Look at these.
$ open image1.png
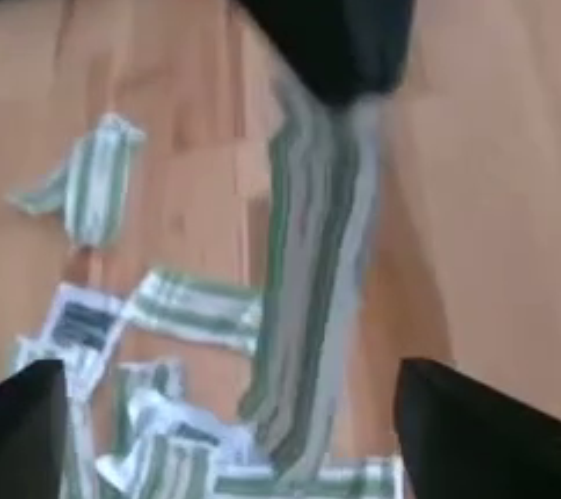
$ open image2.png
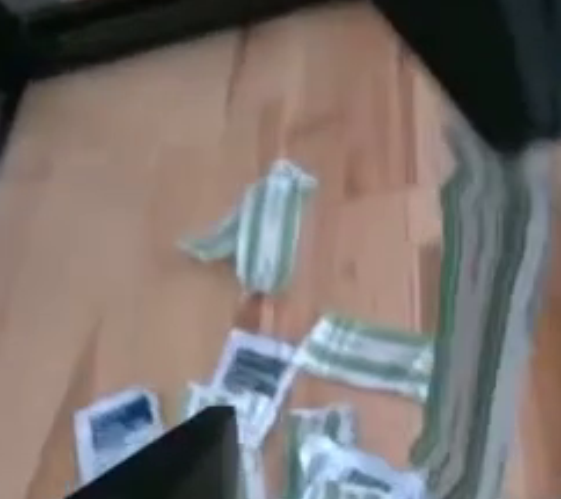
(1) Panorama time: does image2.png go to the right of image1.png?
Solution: no
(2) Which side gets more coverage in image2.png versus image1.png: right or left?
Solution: left
